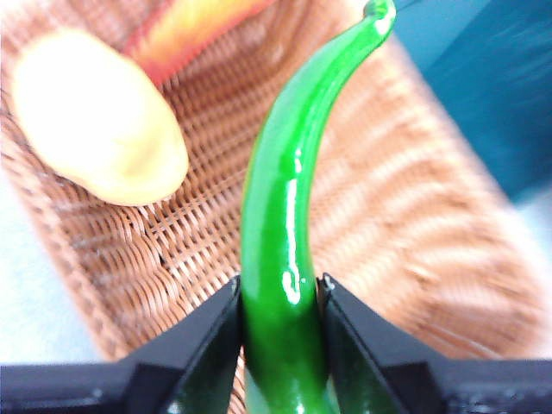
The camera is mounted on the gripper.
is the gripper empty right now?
No
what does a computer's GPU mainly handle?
Graphics and parallel computation
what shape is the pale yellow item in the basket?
Rounded, roughly oval
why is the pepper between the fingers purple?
It isn't purple, the pepper between the fingers is green.
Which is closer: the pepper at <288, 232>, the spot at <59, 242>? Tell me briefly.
The pepper at <288, 232> is closer.
